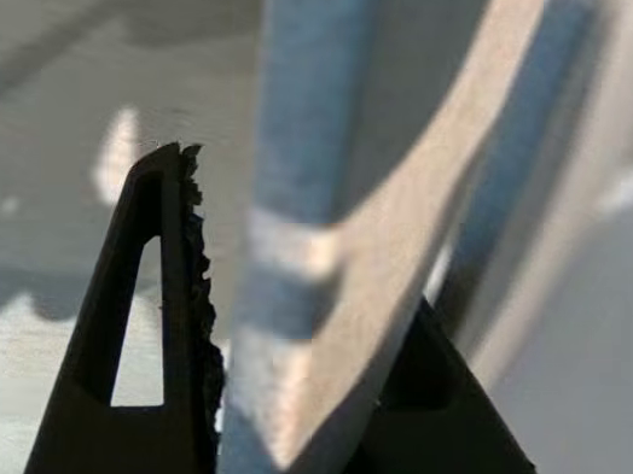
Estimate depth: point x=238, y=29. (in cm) About 26.3 cm.
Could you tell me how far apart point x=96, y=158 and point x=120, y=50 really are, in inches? I get 1.6 in.
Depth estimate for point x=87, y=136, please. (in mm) 251 mm, roughly.
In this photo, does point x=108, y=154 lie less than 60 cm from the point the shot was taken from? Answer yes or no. yes
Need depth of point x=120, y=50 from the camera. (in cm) Maybe 23.9 cm.
